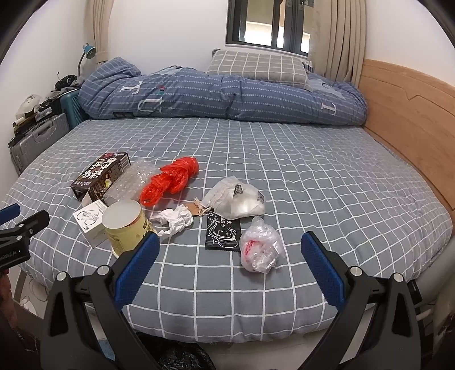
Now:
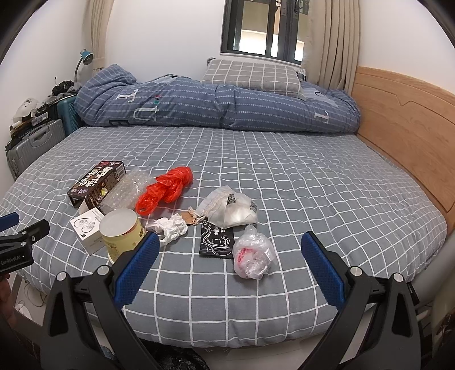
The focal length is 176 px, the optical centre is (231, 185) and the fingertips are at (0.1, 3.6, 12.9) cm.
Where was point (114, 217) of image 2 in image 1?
[117, 209]
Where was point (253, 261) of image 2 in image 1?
[260, 253]
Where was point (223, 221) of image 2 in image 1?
[230, 212]
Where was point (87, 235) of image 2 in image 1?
[90, 228]
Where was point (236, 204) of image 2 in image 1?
[243, 194]
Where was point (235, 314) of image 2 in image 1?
[241, 308]
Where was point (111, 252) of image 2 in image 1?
[114, 244]
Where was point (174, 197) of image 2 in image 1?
[179, 188]
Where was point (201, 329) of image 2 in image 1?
[206, 324]
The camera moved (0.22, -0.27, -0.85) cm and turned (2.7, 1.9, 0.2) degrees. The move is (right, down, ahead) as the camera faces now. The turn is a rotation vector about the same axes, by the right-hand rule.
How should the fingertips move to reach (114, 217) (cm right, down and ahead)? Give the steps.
Same point in image 1: (117, 209)
Lens distortion: too large to triangulate
Depth by eye ~ 21.7 cm
Right of the camera ~ -17.6 cm
Down from the camera ~ 4.8 cm
Offset = (right, down, depth) - fingertips = (-17.6, 4.8, 21.7) - (0.1, 3.6, 12.9) = (-17.7, 1.2, 8.8) cm
Would closing now pinch that exact spot? no
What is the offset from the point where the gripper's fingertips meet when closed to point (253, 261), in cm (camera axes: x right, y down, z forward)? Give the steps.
Same point in image 1: (260, 253)
Lens distortion: small
Corrected for the turn = (260, 253) rotated by (-2.7, -1.9, -0.2) degrees = (255, 262)
Shift in x = 255 - 253 = 2 px, too small to triangulate
Depth by eye ~ 21.2 cm
Right of the camera ~ 2.8 cm
Down from the camera ~ 9.8 cm
Offset = (right, down, depth) - fingertips = (2.8, 9.8, 21.2) - (0.1, 3.6, 12.9) = (2.7, 6.2, 8.3) cm
Would closing now pinch that exact spot? no
